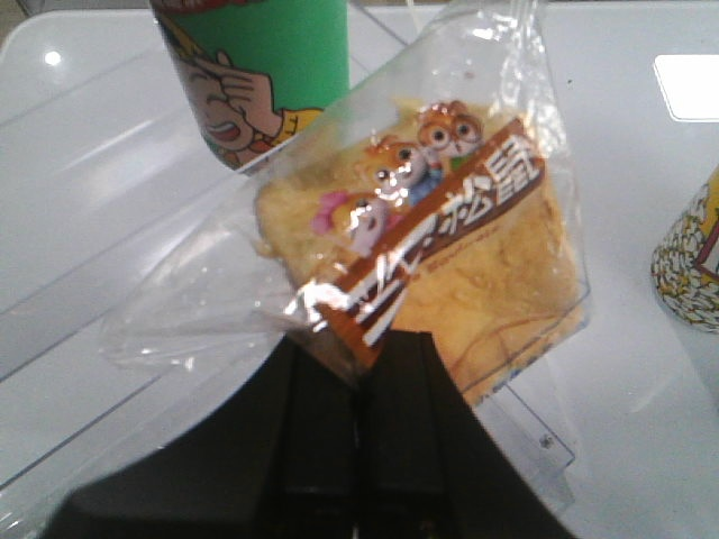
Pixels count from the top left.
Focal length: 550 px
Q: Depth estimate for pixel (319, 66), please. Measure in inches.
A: 7.4 inches
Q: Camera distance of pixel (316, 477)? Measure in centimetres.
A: 7.5 centimetres
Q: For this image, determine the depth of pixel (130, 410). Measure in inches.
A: 14.8 inches
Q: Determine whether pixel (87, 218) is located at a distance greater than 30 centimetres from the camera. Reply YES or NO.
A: YES
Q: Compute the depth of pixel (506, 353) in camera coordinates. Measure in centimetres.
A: 13.1 centimetres
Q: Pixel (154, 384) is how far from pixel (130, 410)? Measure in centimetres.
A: 2.2 centimetres
